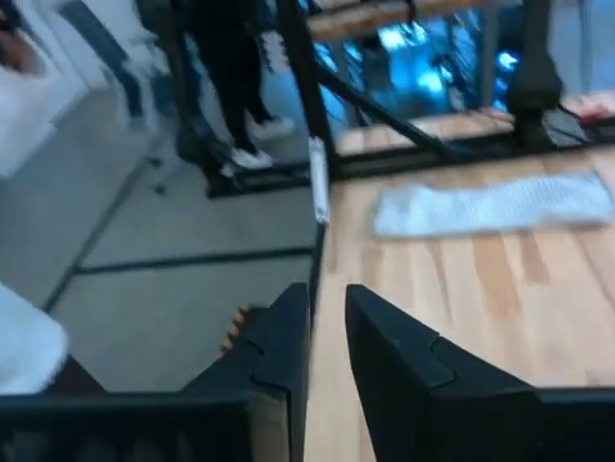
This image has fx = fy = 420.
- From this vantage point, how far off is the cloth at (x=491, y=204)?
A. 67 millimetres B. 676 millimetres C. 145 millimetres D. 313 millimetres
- B.
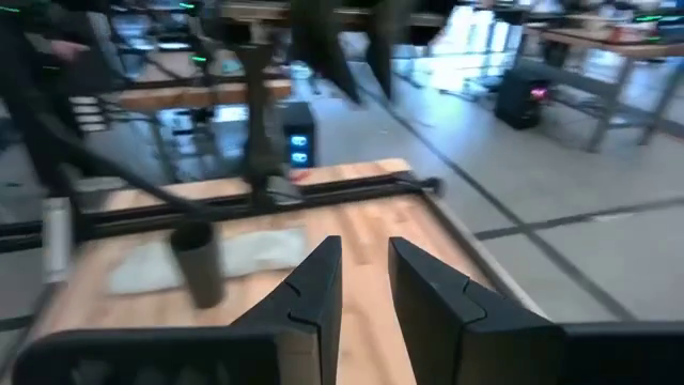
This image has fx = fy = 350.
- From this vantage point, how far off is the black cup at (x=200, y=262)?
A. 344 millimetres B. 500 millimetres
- B.
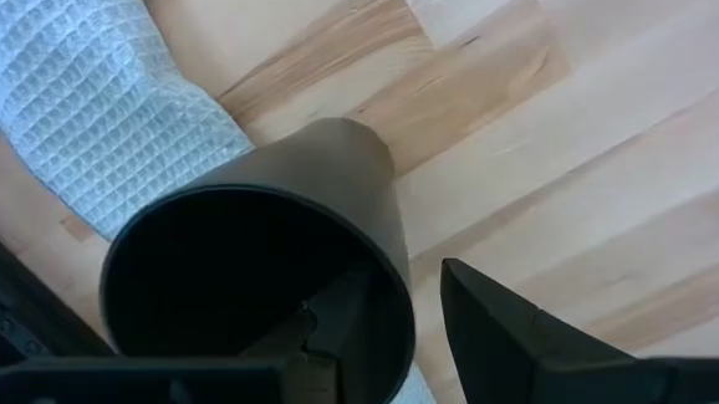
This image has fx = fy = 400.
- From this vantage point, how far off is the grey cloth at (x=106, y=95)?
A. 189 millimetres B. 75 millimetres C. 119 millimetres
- A.
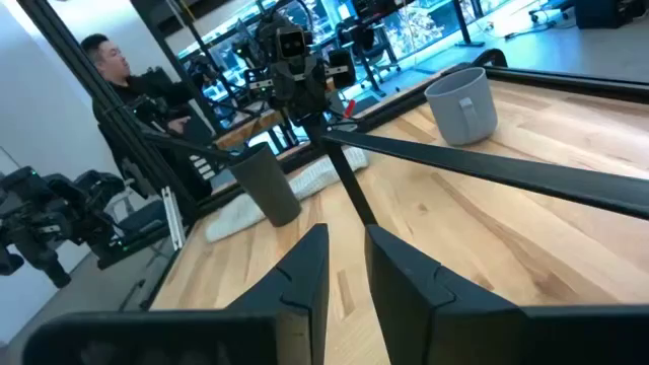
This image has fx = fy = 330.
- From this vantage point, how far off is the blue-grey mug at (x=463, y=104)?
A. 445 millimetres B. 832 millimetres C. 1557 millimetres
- A.
